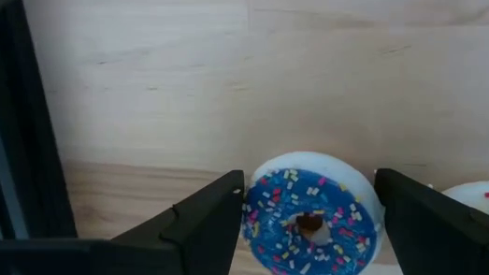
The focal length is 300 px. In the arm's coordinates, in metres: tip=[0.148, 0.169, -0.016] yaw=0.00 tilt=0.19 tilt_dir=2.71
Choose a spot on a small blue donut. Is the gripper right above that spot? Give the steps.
Small blue donut: at (310, 226)
Spot straight below the gripper: (314, 185)
Error right in the image ≈ 0.000 m
Error up in the image ≈ -0.011 m
Image right, in the arm's axes = (cos(yaw), sin(yaw)) = (cos(0.00), sin(0.00)) = (1.000, 0.000)
Image up, in the arm's axes = (-sin(yaw), cos(yaw)) = (0.000, 1.000)
Move = error right × image right + error up × image up = 0.000 × (1.000, 0.000) + (-0.011) × (0.000, 1.000) = (0.000, -0.011) m
Target = tip + move = (0.148, 0.169) + (0.000, -0.011) = (0.148, 0.158) m
Length of the move = √(0.000² + (-0.011)²) = 0.011 m
Lined up (within 0.02 m)? 0.011 < 0.02, so yes
